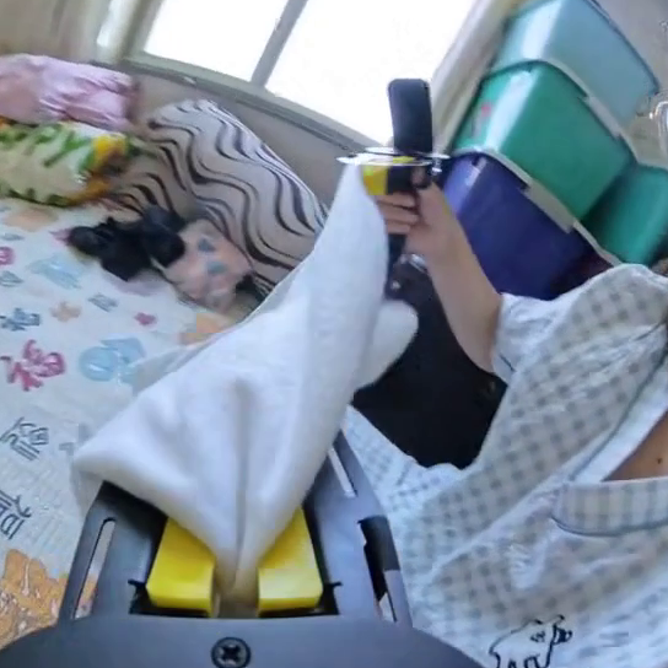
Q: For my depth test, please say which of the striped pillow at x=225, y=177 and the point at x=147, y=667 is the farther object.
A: striped pillow at x=225, y=177
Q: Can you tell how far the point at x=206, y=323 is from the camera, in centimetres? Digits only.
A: 90.8
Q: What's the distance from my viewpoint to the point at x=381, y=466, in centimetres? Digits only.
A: 60.6
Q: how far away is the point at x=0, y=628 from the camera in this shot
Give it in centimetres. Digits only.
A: 17.9
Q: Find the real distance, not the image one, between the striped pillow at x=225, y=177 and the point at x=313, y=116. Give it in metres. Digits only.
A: 0.570
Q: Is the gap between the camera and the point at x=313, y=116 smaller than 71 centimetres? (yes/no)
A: no
